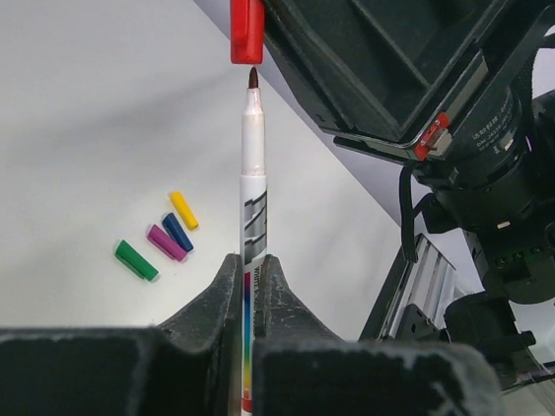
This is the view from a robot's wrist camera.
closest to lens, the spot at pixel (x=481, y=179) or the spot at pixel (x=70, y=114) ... spot at pixel (x=481, y=179)
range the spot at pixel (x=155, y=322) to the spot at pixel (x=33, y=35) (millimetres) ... 333
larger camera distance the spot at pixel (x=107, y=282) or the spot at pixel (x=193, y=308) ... spot at pixel (x=107, y=282)
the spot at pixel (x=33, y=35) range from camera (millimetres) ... 407
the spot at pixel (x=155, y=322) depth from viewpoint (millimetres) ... 312
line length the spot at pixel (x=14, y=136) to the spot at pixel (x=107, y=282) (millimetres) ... 154
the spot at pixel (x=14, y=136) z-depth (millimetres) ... 329
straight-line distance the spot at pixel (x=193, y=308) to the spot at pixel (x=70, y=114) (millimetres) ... 360
